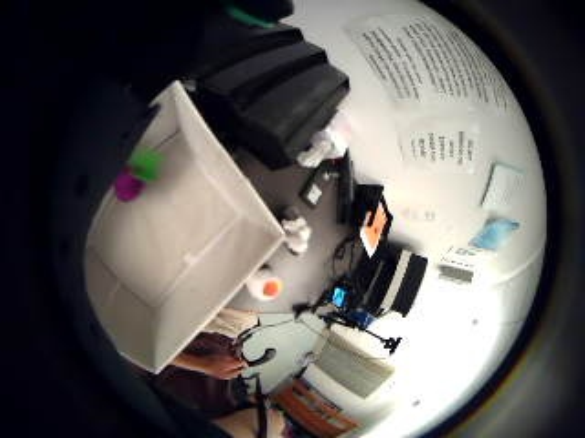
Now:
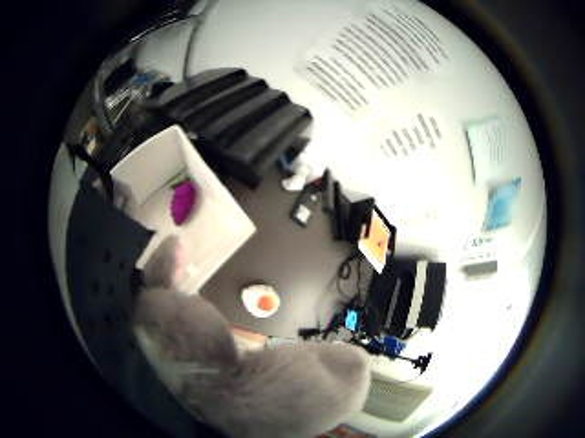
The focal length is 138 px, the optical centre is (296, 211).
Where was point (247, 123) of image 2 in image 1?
[275, 78]
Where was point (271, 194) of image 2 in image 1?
[283, 167]
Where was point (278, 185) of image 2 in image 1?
[292, 157]
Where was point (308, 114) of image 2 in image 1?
[347, 82]
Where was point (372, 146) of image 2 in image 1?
[402, 139]
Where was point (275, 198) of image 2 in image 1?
[287, 172]
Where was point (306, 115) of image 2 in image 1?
[344, 84]
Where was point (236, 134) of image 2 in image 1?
[261, 91]
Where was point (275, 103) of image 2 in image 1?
[310, 59]
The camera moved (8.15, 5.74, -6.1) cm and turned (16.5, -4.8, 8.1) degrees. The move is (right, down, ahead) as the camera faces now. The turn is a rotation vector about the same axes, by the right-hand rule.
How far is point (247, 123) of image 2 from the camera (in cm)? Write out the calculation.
In image 1: (275, 78)
Lens distortion: too large to triangulate
Estimated depth ~ 32.4 cm
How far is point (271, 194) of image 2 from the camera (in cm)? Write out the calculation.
In image 1: (283, 167)
Lens distortion: small
Without the rotation = (283, 167) rotated by (-16.5, 4.8, -8.1) degrees = (292, 209)
Shift in x = 292 - 271 = 21 px
Pixels from centre = 292 - 296 = -4 px
Depth = (focal length * move right - pixels from centre * move ahead) / shift = (138 * 8.15 - (-4) * (-6.1)) / 21 = (1124.7 - 24.4) / 21 = 1100.3 / 21 = 52.4 cm
